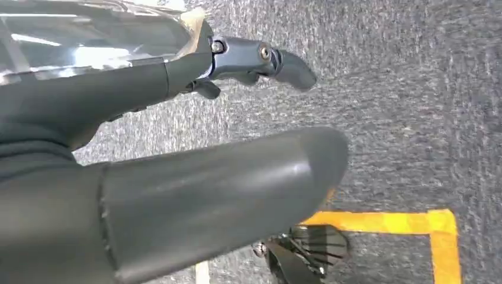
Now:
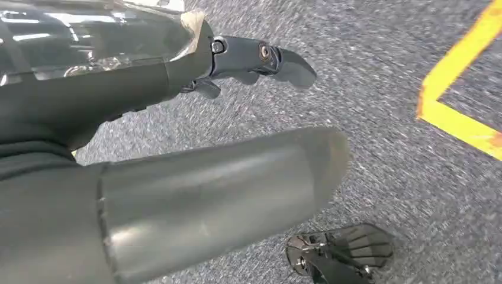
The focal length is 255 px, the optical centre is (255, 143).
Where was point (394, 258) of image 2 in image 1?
[345, 262]
